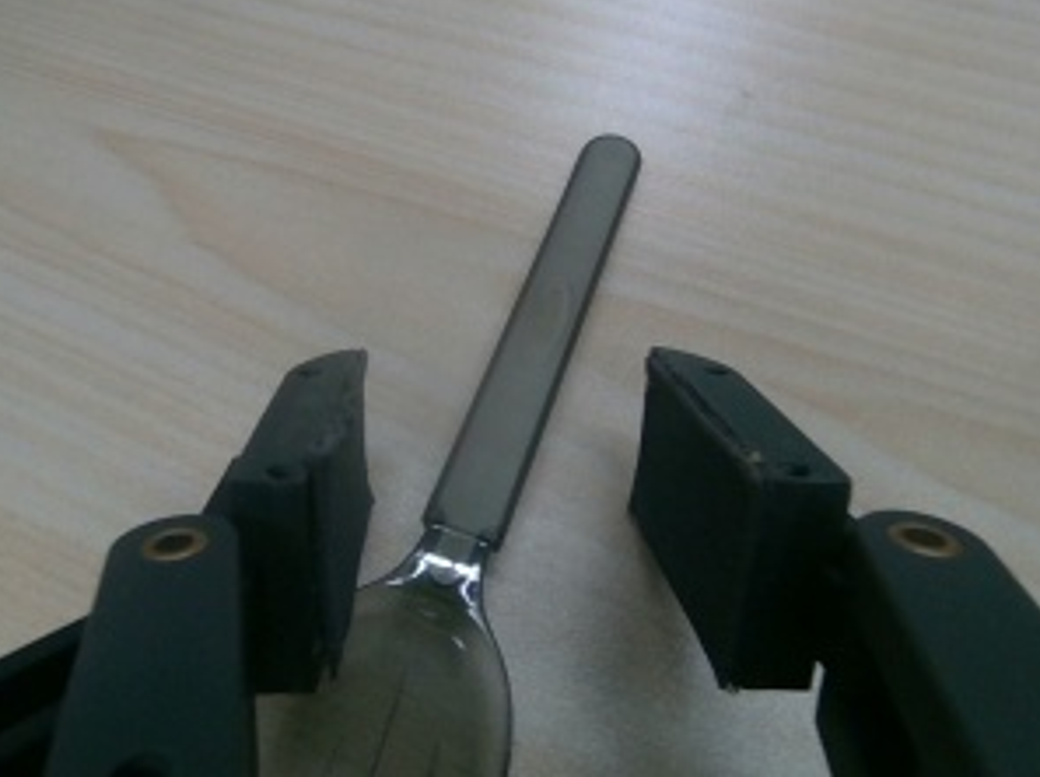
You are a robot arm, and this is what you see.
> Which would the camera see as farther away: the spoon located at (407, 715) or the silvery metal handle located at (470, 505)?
The silvery metal handle.
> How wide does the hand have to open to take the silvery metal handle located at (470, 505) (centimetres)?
Roughly 1.1 centimetres.
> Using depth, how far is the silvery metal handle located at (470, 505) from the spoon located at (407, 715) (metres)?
Roughly 0.032 metres.
